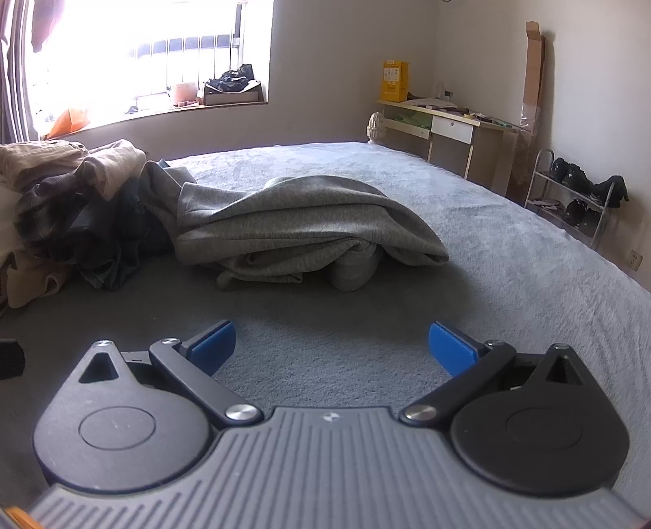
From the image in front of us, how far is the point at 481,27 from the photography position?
141.3 centimetres

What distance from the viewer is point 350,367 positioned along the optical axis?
0.257 metres

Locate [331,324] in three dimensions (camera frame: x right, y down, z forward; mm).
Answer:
(2, 61, 302)

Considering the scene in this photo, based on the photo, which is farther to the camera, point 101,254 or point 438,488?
point 101,254

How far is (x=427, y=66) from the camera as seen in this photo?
72.51 inches

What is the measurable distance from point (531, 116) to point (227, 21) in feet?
7.396

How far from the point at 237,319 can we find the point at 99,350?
22.7 centimetres

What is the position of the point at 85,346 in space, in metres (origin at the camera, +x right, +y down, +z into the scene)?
(-0.258, 0.088, 0.235)

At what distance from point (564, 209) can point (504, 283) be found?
1.332 meters

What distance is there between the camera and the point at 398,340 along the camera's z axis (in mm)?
286

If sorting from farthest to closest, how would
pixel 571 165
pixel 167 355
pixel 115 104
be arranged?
pixel 115 104 > pixel 571 165 > pixel 167 355

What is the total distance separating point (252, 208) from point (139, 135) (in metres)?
1.601

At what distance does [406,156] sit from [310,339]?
0.928 meters

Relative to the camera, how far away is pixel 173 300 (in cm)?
31.3

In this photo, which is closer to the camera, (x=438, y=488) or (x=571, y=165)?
(x=438, y=488)

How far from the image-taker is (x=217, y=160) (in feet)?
2.766

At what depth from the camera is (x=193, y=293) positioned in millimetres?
327

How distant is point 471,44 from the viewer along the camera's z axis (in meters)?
1.541

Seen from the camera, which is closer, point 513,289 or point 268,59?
point 513,289

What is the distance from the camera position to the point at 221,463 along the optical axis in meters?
0.044

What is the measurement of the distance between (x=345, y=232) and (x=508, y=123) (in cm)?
166.8

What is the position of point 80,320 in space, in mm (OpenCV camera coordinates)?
(-291, 67, 262)

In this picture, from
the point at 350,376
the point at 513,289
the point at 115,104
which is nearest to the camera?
the point at 350,376
